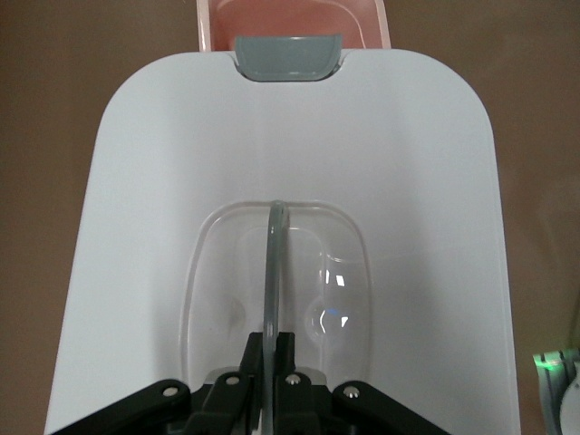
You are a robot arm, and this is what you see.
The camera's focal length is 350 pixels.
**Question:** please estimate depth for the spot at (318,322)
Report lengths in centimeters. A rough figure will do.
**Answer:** Around 19 cm

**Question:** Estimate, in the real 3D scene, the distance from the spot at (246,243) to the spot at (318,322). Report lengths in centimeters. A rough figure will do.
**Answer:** Around 6 cm

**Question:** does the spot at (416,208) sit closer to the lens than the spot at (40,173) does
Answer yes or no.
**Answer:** Yes

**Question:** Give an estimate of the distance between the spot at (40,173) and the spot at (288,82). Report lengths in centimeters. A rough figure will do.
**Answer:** Around 37 cm

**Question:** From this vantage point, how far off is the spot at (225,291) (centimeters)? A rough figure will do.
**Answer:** Around 19 cm

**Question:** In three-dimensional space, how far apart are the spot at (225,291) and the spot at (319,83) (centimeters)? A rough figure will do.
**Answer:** Around 14 cm

